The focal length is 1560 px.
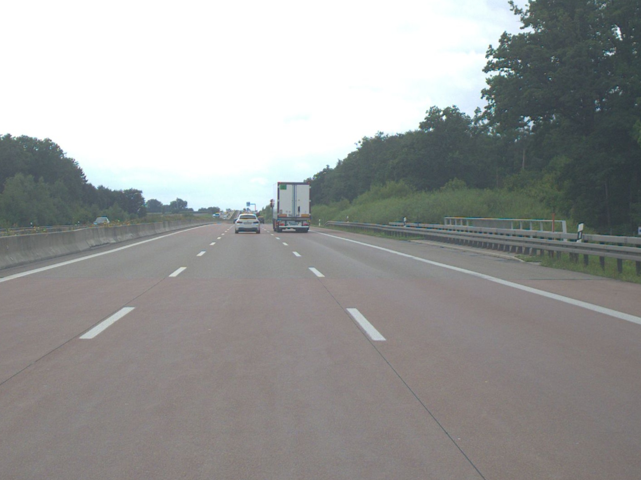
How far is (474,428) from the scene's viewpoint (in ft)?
36.6

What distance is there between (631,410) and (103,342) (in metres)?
7.63

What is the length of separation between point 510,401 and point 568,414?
73 cm

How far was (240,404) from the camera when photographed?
12.4 meters

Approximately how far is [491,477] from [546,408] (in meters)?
3.24

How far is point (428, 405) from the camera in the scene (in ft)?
40.8

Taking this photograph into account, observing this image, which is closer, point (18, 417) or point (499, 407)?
point (18, 417)

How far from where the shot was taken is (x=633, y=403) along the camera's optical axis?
12.7 m

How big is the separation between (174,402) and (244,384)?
1410 millimetres

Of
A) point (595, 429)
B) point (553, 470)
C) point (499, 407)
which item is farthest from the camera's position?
point (499, 407)

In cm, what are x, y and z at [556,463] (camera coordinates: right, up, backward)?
(146, -137, -967)

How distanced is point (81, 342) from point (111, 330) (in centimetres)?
170

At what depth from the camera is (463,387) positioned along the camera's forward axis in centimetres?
1376

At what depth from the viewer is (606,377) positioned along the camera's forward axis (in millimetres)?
14414

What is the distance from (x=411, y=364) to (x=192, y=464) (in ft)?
21.3

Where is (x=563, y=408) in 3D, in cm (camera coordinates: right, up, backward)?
(192, -133, -1236)

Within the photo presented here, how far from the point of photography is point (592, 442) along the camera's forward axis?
34.4 feet

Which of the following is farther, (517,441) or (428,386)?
(428,386)

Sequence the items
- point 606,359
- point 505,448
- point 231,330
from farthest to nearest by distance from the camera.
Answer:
point 231,330 → point 606,359 → point 505,448

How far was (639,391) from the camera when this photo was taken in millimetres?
13546

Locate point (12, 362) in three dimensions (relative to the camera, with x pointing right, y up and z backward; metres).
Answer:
(-3.09, -1.22, -15.60)

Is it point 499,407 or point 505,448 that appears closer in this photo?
point 505,448

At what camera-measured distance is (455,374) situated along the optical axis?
14753 mm
